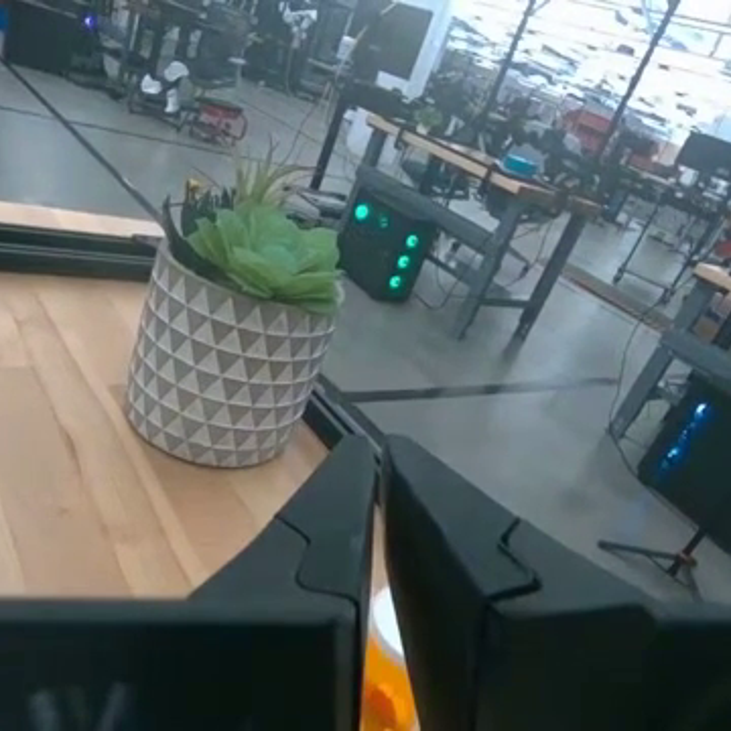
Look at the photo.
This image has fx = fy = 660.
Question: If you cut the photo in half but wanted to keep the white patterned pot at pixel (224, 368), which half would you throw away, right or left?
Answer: right

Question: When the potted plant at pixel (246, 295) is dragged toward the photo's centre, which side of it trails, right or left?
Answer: left

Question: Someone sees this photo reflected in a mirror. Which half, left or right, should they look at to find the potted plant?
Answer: right

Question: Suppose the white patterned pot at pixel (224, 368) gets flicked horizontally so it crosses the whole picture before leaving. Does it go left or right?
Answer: right

